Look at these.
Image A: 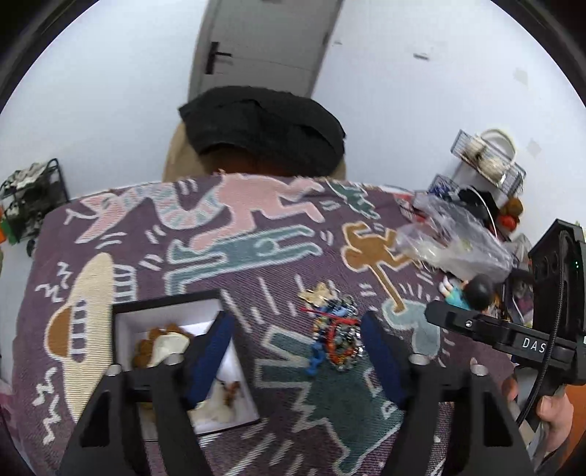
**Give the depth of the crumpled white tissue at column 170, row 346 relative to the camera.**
Approx. 169 mm.

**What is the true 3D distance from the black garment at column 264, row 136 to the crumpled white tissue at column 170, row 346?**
Approx. 541 mm.

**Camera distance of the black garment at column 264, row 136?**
Approx. 535 mm.

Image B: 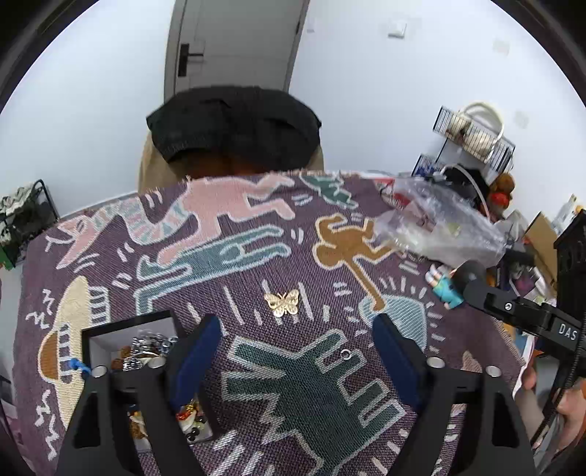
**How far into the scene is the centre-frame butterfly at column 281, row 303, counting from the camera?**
Approx. 259 mm.

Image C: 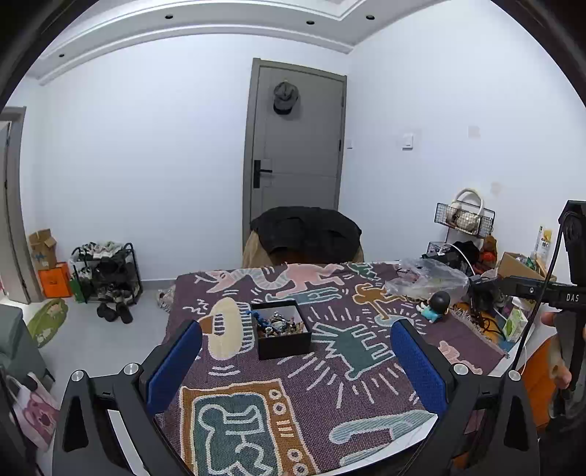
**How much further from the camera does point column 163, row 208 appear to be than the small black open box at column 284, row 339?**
Approx. 1215 mm.

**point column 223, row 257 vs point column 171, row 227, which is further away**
Point column 223, row 257.

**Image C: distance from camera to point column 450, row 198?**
Approx. 925 mm.

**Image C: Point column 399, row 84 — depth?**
Approx. 1063 mm.

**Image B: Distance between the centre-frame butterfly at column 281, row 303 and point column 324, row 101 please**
Approx. 1301 mm.

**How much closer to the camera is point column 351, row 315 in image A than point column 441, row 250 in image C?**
562 mm.

